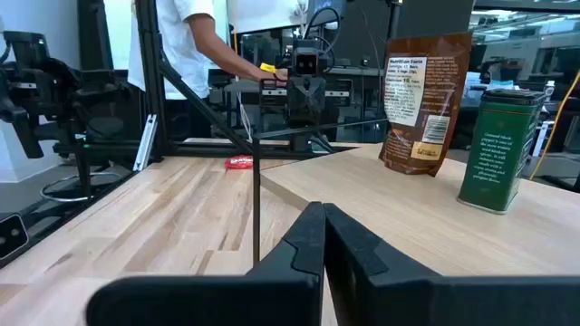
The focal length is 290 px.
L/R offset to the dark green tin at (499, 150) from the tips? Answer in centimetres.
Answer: I'd say 14.9 centimetres to the right.
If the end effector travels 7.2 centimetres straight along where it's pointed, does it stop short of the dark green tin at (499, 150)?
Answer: Yes
